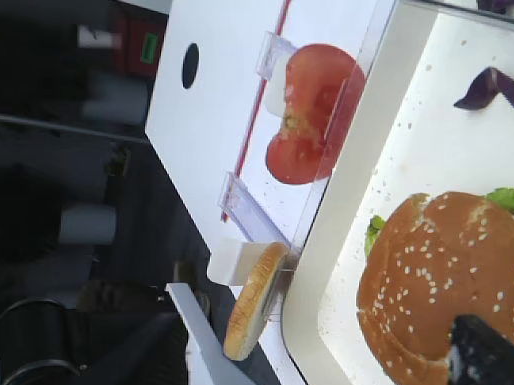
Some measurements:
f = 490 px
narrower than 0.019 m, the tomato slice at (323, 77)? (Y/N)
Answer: N
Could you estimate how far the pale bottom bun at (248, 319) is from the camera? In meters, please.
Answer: ~0.307 m
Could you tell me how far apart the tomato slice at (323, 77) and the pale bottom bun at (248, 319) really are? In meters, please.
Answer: ~0.157 m
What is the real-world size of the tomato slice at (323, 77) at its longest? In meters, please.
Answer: ~0.089 m
